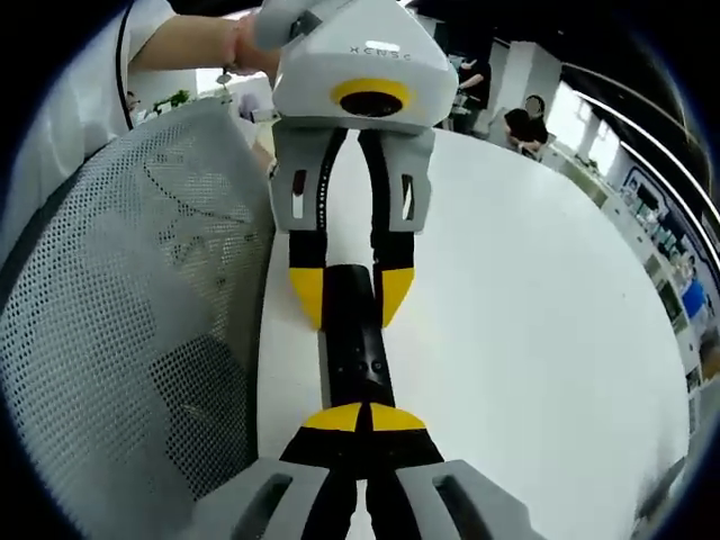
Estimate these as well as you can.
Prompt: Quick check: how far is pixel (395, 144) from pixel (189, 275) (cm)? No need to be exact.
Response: Around 16 centimeters.

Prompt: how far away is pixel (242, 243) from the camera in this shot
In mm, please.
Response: 199 millimeters.

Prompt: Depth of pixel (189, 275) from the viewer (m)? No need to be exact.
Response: I'd estimate 0.14 meters.

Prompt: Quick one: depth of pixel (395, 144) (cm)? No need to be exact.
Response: Roughly 11 centimeters.

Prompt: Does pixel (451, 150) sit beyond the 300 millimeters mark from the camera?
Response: yes

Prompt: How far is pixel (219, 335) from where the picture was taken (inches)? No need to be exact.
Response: Close to 6 inches.

